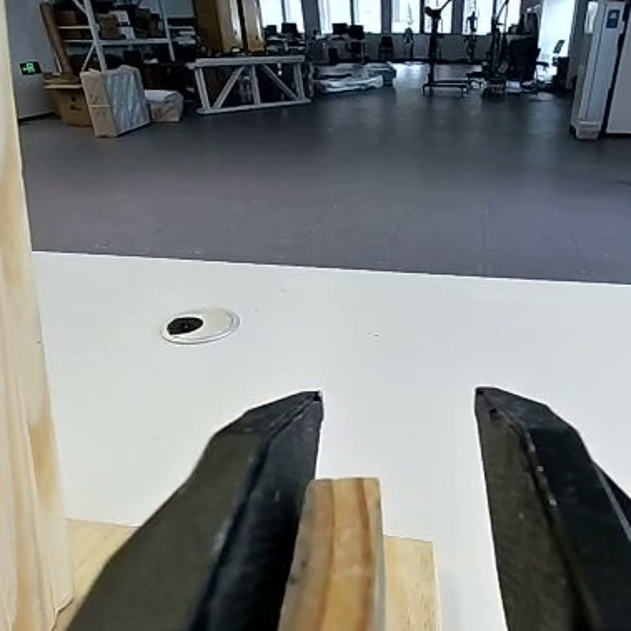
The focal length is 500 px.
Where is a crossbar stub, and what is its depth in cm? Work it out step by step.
Pixel: (327, 590)
Edge pixels: (282, 616), (383, 616)
Size in pixels = 383 - 282 = 101 px
Physical size ~ 1.3 cm
Depth = focal length * physical size / size in pixels = 500 * 1.3 / 101 = 6.4 cm
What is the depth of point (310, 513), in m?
0.08
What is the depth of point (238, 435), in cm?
7.5
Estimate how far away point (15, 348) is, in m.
0.13
